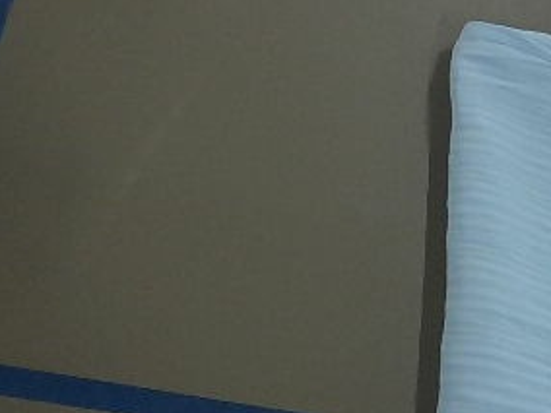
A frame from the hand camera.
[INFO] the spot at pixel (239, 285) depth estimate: 35 cm
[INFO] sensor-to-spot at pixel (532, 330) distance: 37 cm
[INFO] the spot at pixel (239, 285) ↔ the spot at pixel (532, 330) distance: 12 cm
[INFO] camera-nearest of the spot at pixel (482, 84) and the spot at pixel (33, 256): The spot at pixel (33, 256)
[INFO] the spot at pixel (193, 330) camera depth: 34 cm
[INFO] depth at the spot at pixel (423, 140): 39 cm
